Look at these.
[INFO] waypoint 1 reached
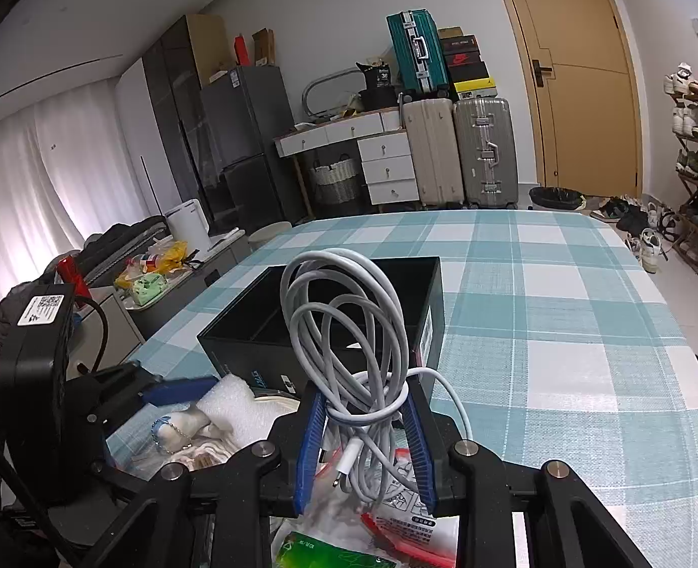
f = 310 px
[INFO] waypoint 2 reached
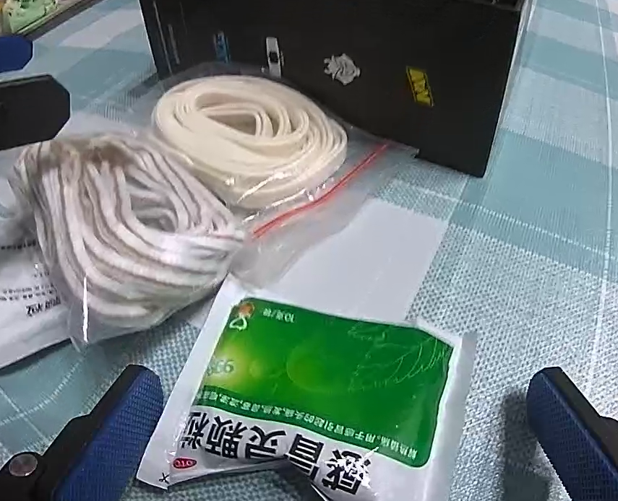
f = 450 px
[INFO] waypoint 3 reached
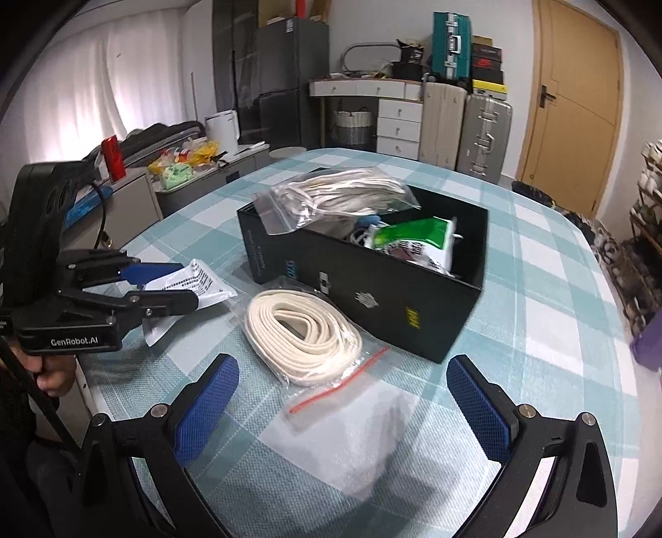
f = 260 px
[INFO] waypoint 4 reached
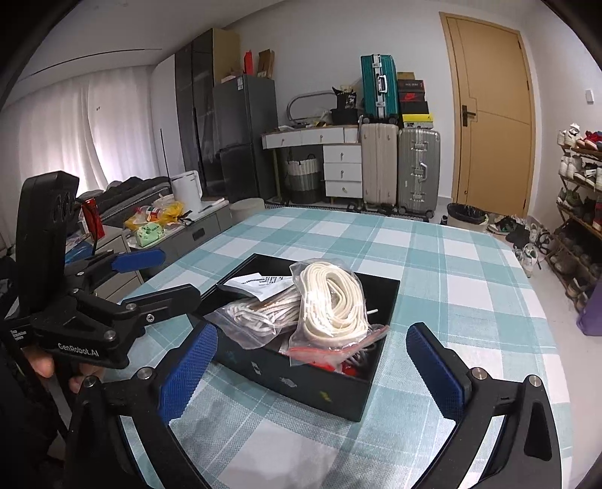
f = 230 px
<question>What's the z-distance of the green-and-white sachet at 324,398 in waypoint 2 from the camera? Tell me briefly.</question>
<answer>Somewhere near 10.6cm.</answer>
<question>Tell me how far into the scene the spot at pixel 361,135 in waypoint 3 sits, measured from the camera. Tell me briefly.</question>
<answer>Approximately 184.1cm.</answer>
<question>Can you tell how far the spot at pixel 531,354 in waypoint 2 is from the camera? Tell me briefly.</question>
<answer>Somewhere near 12.1cm.</answer>
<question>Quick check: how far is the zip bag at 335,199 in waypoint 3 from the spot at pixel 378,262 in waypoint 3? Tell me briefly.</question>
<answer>approx 5.8cm</answer>
